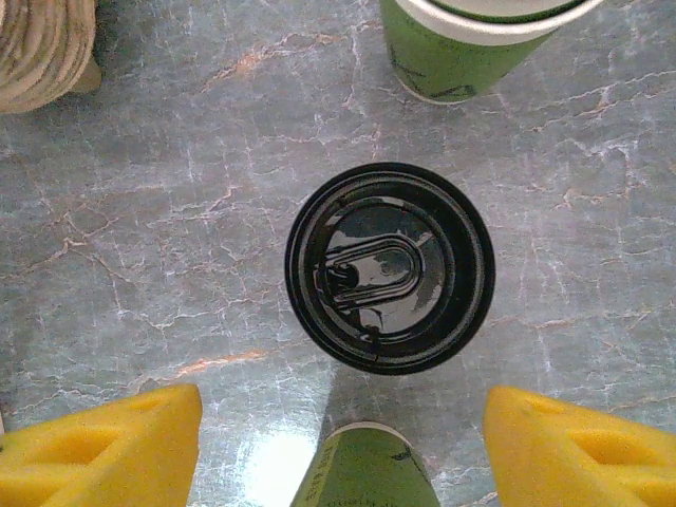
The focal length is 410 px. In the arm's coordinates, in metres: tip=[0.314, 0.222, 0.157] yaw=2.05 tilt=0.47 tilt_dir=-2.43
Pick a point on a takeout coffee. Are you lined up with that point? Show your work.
Takeout coffee: pixel (390, 267)
Spot straight below the gripper: (366, 330)
Offset right in the picture ≈ 0.011 m
Offset up in the picture ≈ 0.027 m
Picture right, in the arm's axes = (cos(yaw), sin(yaw)) = (cos(2.05), sin(2.05)) = (-0.461, 0.887)
Picture up, in the arm's axes = (-sin(yaw), cos(yaw)) = (-0.887, -0.461)
Move = offset right × picture right + offset up × picture up = 0.011 × (-0.461, 0.887) + 0.027 × (-0.887, -0.461) = (-0.029, -0.003) m
New position = tip + move = (0.314, 0.222) + (-0.029, -0.003) = (0.285, 0.219) m
Length of the move = √((-0.029)² + (-0.003)²) = 0.029 m
Lined up (within 0.02 m)? 0.029 ≥ 0.02, so no
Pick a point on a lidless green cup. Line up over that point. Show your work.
Lidless green cup: pixel (370, 475)
Spot straight below the gripper: (366, 330)
Offset right in the picture ≈ 0.003 m
Offset up in the picture ≈ -0.056 m
Picture right, in the arm's axes = (cos(yaw), sin(yaw)) = (cos(2.05), sin(2.05)) = (-0.461, 0.887)
Picture up, in the arm's axes = (-sin(yaw), cos(yaw)) = (-0.887, -0.461)
Move = offset right × picture right + offset up × picture up = 0.003 × (-0.461, 0.887) + (-0.056) × (-0.887, -0.461) = (0.048, 0.028) m
New position = tip + move = (0.314, 0.222) + (0.048, 0.028) = (0.362, 0.250) m
Length of the move = √(0.048² + 0.028²) = 0.056 m
Lined up already (within 0.02 m)? 0.056 ≥ 0.02, so no
